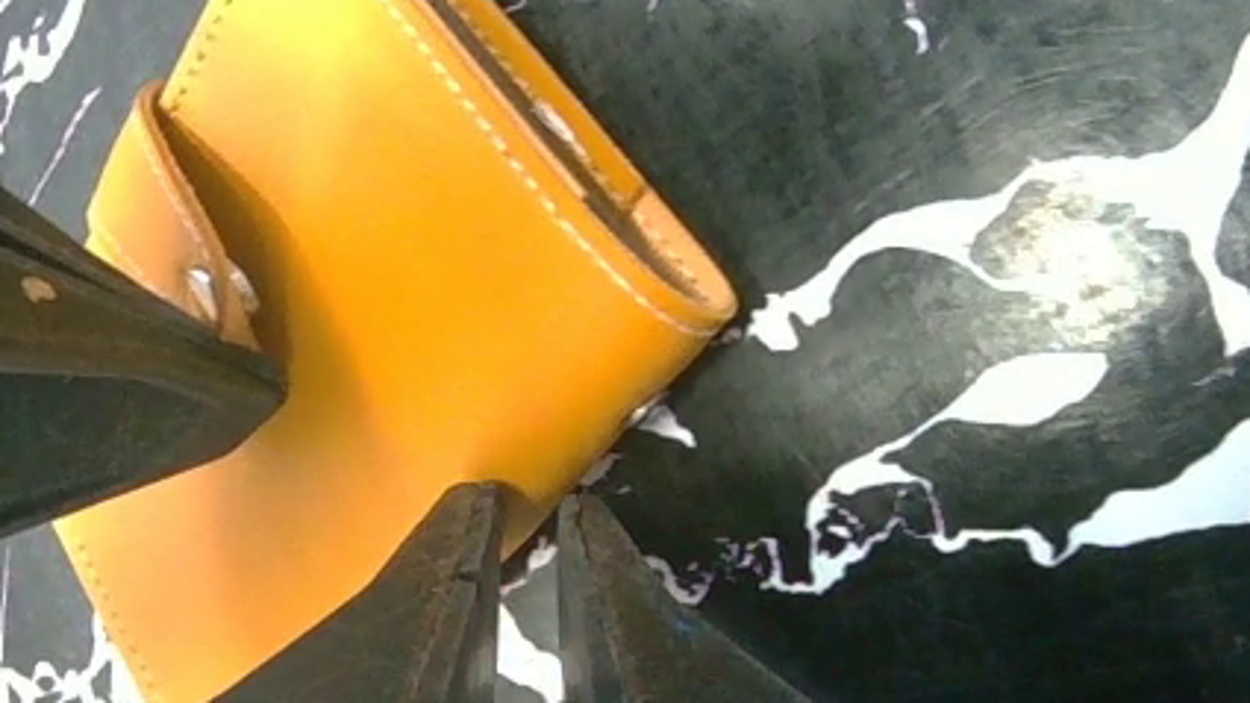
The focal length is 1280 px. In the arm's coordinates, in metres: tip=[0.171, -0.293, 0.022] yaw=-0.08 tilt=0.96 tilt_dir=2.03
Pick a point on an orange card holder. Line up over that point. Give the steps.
Orange card holder: at (377, 201)
Where the gripper would land: (521, 518)
Offset right in the image ≈ -0.016 m
Offset up in the image ≈ 0.037 m
Image right, in the arm's axes = (cos(yaw), sin(yaw)) = (cos(-0.08), sin(-0.08)) = (0.997, -0.080)
Image up, in the arm's axes = (-sin(yaw), cos(yaw)) = (0.080, 0.997)
Move = offset right · image right + offset up · image up = -0.016 · (0.997, -0.080) + 0.037 · (0.080, 0.997) = (-0.013, 0.038) m
Goal = tip + move = (0.171, -0.293) + (-0.013, 0.038) = (0.158, -0.255) m
Length of the move = √((-0.013)² + 0.038²) = 0.040 m
Lined up already (within 0.02 m)? 0.040 ≥ 0.02, so no
